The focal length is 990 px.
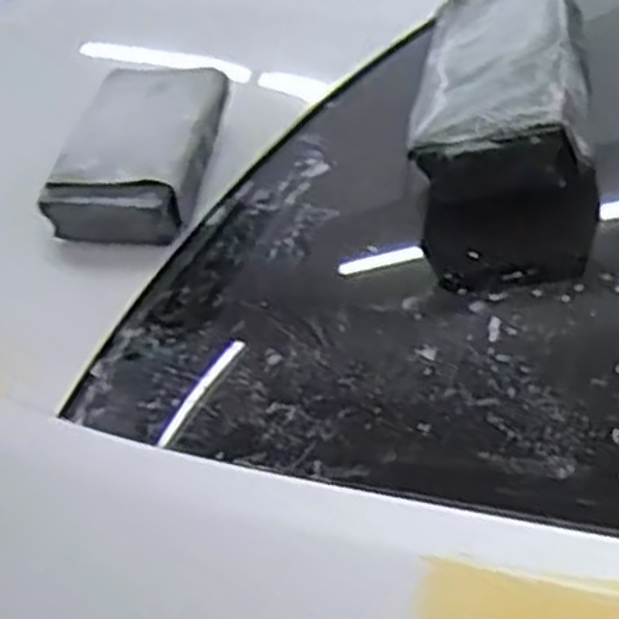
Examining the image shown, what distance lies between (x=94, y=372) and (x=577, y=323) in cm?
22.4

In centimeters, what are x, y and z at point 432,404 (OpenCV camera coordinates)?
(4.7, 3.6, 37.5)

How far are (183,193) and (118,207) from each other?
0.143 feet

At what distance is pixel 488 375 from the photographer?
379 mm

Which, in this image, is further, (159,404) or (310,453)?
(159,404)

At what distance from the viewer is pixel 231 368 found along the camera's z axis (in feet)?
1.420

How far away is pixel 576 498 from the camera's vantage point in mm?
321

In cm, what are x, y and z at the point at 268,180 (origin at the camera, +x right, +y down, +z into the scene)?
(-2.5, -7.7, 59.5)

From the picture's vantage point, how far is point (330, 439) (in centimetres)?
37.6

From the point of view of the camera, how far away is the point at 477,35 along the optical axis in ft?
1.965

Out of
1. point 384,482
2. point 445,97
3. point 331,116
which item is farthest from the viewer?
point 331,116

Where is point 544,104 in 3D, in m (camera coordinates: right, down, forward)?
(0.111, -0.097, 0.473)

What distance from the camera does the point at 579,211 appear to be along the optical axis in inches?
17.82

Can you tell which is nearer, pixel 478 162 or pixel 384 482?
pixel 384 482

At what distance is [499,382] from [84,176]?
0.874ft

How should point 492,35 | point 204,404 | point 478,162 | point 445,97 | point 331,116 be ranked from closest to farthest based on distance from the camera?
point 204,404, point 478,162, point 445,97, point 492,35, point 331,116

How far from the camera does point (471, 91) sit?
51.6cm

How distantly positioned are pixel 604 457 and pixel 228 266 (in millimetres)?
248

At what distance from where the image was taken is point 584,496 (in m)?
0.320

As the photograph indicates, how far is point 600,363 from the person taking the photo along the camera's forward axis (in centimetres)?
36.4

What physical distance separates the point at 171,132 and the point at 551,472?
32.7 centimetres

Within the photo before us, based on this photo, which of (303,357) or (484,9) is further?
(484,9)

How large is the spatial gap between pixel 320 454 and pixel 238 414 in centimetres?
4.9
